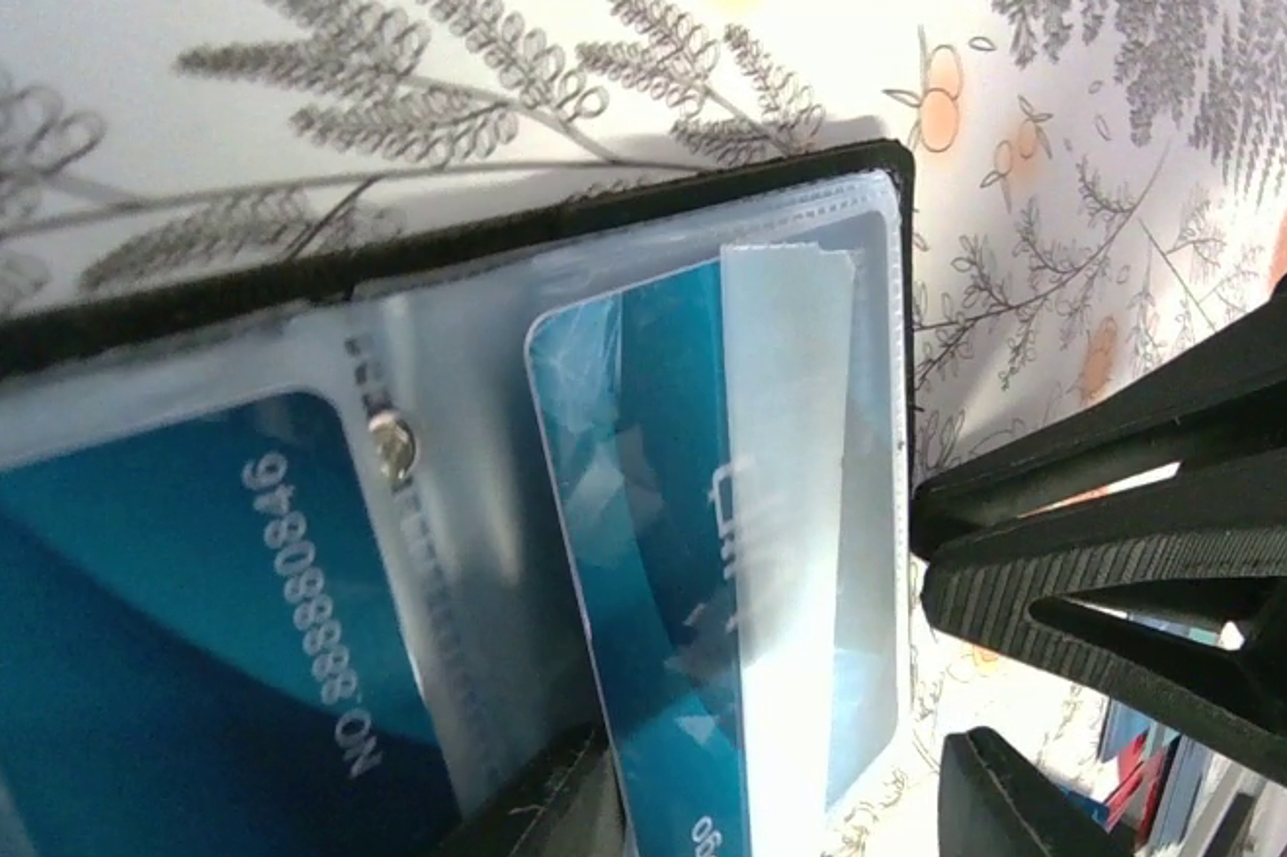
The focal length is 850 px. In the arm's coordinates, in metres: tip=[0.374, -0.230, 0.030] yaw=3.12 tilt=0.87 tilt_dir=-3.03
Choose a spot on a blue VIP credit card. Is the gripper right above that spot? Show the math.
Blue VIP credit card: pixel (168, 639)
Where the gripper would land: (720, 736)
Offset right in the image: about -0.049 m
Offset up in the image: about 0.034 m
Image right, in the arm's axes = (cos(yaw), sin(yaw)) = (cos(3.12), sin(3.12)) = (-1.000, 0.022)
Image up, in the arm's axes = (-sin(yaw), cos(yaw)) = (-0.022, -1.000)
Move = offset right * image right + offset up * image up = -0.049 * (-1.000, 0.022) + 0.034 * (-0.022, -1.000) = (0.048, -0.035) m
New position = tip + move = (0.374, -0.230) + (0.048, -0.035) = (0.422, -0.265) m
Distance to move = sqrt(0.048^2 + (-0.035)^2) = 0.059 m
Lined up (within 0.02 m)? 0.059 >= 0.02, so no
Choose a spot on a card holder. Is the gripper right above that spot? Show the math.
Card holder: pixel (243, 444)
Where the gripper would land: (720, 736)
Offset right in the image: about -0.041 m
Offset up in the image: about 0.046 m
Image right, in the arm's axes = (cos(yaw), sin(yaw)) = (cos(3.12), sin(3.12)) = (-1.000, 0.022)
Image up, in the arm's axes = (-sin(yaw), cos(yaw)) = (-0.022, -1.000)
Move = offset right * image right + offset up * image up = -0.041 * (-1.000, 0.022) + 0.046 * (-0.022, -1.000) = (0.040, -0.047) m
New position = tip + move = (0.374, -0.230) + (0.040, -0.047) = (0.414, -0.277) m
Distance to move = sqrt(0.040^2 + (-0.047)^2) = 0.062 m
Lined up (within 0.02 m)? 0.062 >= 0.02, so no
